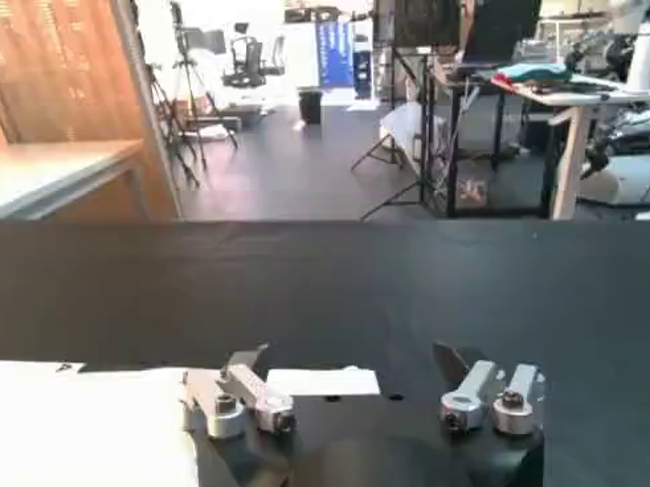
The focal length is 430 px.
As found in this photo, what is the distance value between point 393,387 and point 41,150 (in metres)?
1.321

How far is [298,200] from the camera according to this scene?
3.080 meters

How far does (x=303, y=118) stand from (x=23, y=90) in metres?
4.341

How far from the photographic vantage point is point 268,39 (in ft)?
19.658

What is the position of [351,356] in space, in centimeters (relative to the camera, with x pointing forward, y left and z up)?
(37.6, -2.3, -9.9)

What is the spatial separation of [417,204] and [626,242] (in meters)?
2.196

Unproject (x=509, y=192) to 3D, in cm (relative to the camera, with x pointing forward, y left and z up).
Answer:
(292.5, -125.9, 34.7)

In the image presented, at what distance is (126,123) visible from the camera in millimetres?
1367

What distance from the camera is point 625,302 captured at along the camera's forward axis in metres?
0.411

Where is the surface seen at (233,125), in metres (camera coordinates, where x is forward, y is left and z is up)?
(5.375, 1.128, 1.459)

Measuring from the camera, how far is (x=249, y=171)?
12.476 ft

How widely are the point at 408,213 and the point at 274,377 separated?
234.5 centimetres

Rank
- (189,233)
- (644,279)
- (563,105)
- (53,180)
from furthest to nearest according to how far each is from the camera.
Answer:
(563,105)
(53,180)
(189,233)
(644,279)

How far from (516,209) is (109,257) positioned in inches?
91.68

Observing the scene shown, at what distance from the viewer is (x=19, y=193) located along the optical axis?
876 millimetres

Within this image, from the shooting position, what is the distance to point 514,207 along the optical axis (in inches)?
106.19

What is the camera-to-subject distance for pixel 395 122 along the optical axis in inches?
129.88

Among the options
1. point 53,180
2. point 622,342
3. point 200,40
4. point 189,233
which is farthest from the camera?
point 200,40

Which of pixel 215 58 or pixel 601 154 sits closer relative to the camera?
pixel 601 154

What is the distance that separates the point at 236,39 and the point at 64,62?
16.356ft

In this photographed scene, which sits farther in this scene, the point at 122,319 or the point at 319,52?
the point at 319,52

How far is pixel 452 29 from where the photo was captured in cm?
195.9

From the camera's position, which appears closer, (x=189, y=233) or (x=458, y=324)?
(x=458, y=324)
